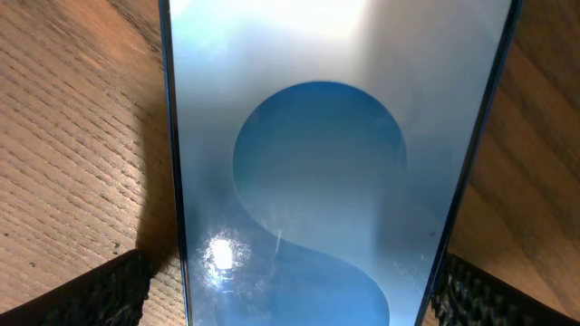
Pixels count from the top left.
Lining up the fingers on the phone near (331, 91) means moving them 0.4 inches to the right and 2.2 inches up.
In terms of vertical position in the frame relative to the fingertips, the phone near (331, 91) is further up.
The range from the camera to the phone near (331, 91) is 2.8 inches.
